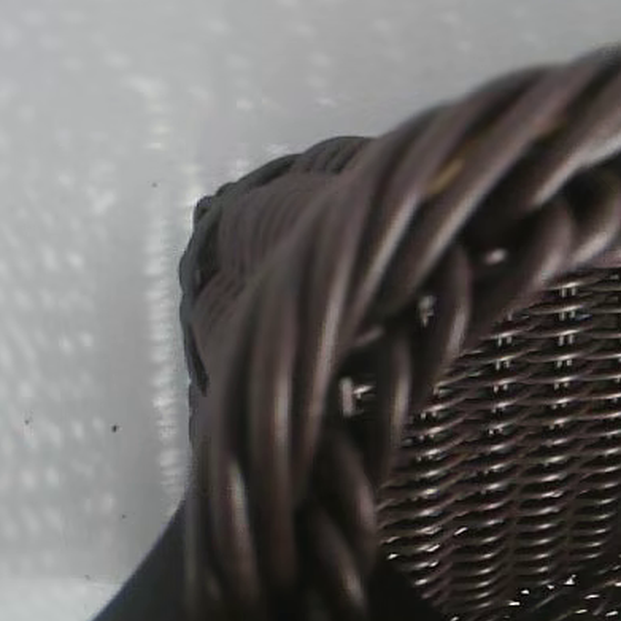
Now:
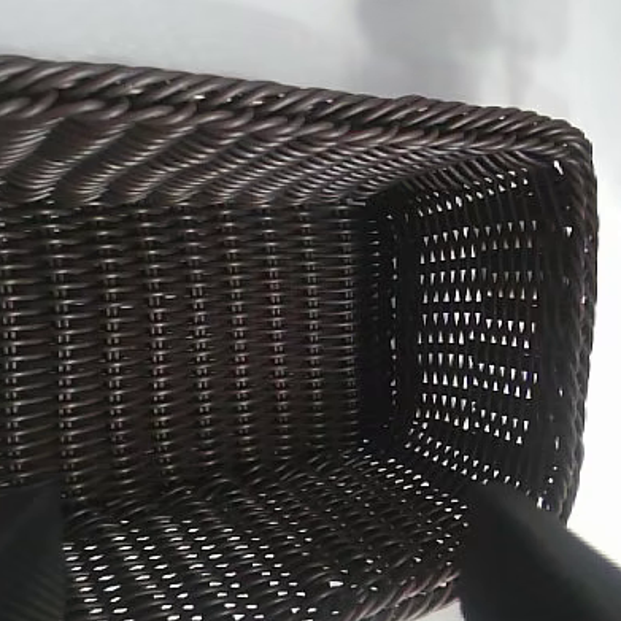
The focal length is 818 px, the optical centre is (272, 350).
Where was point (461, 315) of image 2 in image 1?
out of view
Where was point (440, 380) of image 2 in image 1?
out of view
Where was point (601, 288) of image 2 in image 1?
out of view
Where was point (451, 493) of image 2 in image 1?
out of view
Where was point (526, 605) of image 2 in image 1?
on the gripper
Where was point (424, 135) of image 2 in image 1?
out of view
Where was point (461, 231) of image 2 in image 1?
out of view
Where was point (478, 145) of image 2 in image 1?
out of view
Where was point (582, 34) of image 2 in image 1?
out of view
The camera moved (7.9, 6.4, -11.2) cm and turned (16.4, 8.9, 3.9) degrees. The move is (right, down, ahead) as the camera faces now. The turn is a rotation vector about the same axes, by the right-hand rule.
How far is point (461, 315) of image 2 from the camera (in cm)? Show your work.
Same point in image 1: out of view, so can't triangulate
Depth by eye ≈ 36.6 cm
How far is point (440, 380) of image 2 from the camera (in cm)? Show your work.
Same point in image 1: out of view, so can't triangulate
Depth by eye ≈ 37.8 cm
